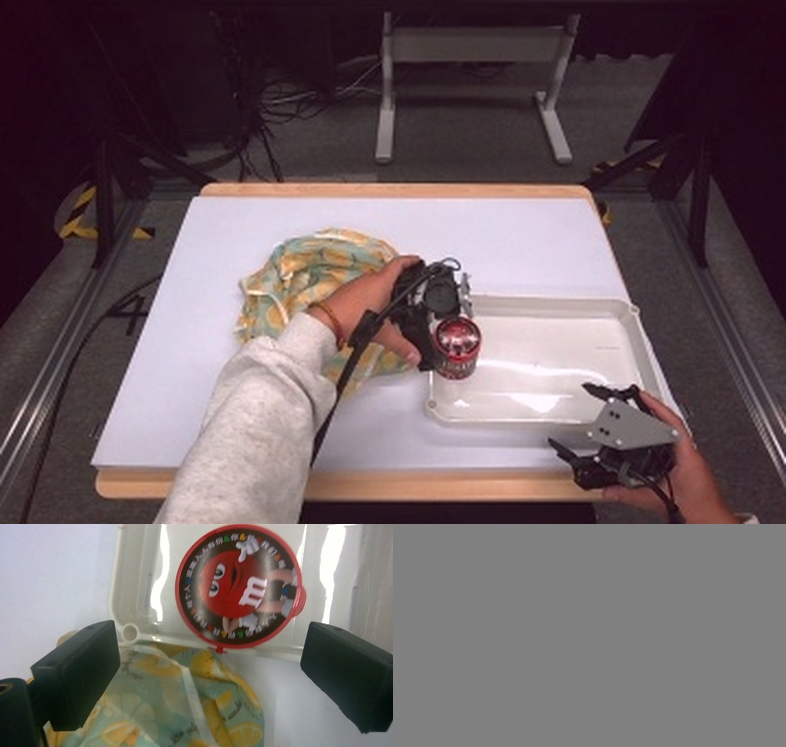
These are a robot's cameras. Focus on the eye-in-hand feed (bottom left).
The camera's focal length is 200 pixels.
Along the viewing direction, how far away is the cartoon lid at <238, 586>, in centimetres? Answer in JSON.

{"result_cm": 10.2}

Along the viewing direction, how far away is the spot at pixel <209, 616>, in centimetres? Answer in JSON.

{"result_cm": 10.6}

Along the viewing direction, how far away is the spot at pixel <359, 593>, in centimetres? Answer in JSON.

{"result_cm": 15.8}

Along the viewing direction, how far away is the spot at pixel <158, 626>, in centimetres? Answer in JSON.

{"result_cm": 19.4}

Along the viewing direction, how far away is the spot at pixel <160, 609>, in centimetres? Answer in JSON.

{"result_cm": 19.4}

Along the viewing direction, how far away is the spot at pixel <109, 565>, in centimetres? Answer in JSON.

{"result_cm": 20.8}

